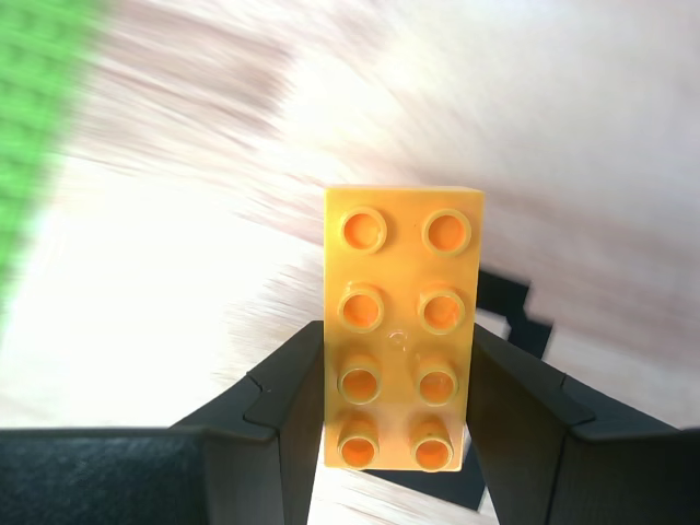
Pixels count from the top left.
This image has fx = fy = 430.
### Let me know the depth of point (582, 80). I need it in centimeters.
That's 18.3 cm.

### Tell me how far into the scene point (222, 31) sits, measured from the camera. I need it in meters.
0.192 m or so.

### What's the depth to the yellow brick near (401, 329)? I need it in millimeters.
94 mm, roughly.

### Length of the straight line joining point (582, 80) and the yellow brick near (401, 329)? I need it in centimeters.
Approximately 15.5 cm.

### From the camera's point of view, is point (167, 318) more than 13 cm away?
yes

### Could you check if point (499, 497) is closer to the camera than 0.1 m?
yes

